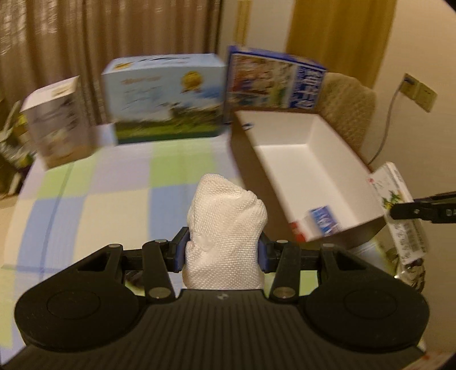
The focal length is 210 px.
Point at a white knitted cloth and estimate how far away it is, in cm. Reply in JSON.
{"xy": [227, 219], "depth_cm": 12.9}
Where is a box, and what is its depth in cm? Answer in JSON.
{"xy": [157, 96], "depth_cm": 44.4}
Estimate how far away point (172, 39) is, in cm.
107.3
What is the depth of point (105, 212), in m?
0.363
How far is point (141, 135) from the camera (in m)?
0.504
